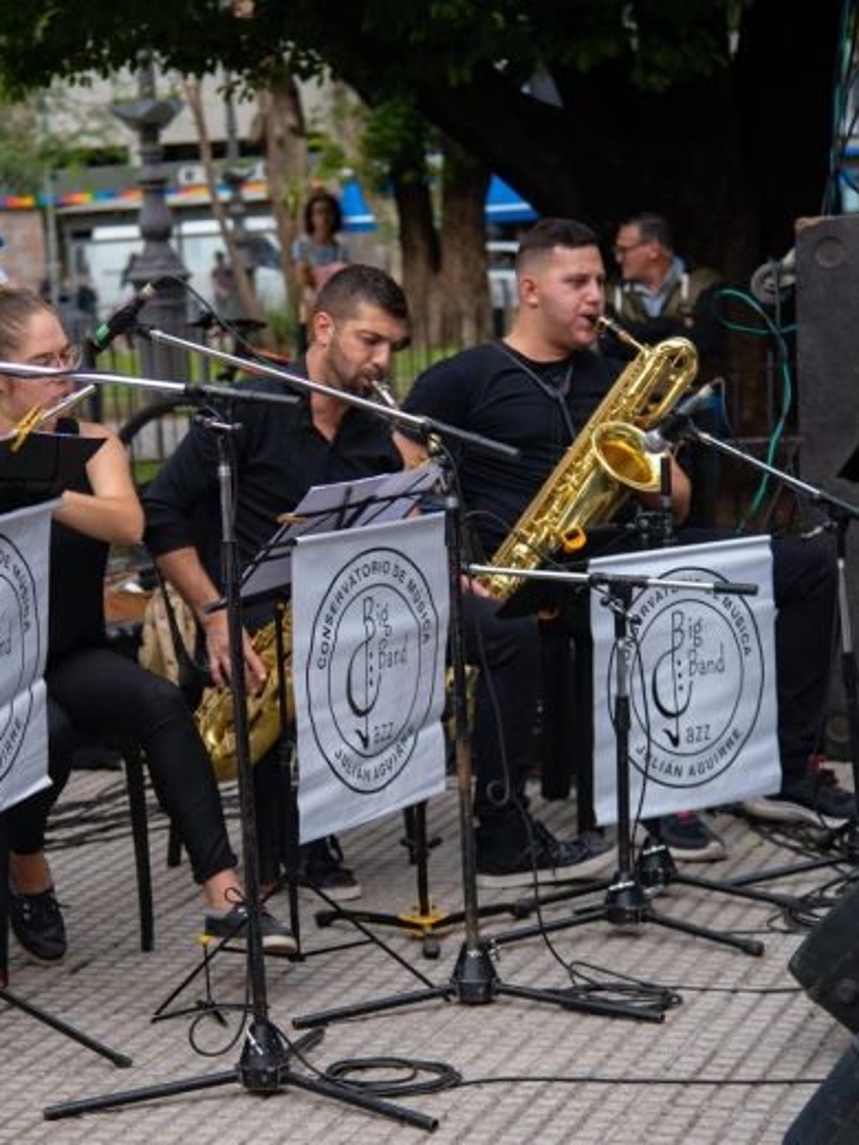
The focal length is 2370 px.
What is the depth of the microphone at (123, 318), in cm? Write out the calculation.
Opposite edges: (83, 359), (155, 292)
True size across the view ≈ 20.8 cm
Size in pixels = √((155 - 83)² + (359 - 292)²) = 98 px
Distance = focal length × true size / size in pixels = 2370 × 20.8 / 98 = 503.0 cm
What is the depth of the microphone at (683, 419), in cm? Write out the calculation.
Opposite edges: (646, 439), (723, 396)
True size across the view ≈ 22.4 cm
Size in pixels = √((723 - 646)² + (439 - 396)²) = 88 px
Distance = focal length × true size / size in pixels = 2370 × 22.4 / 88 = 603.3 cm
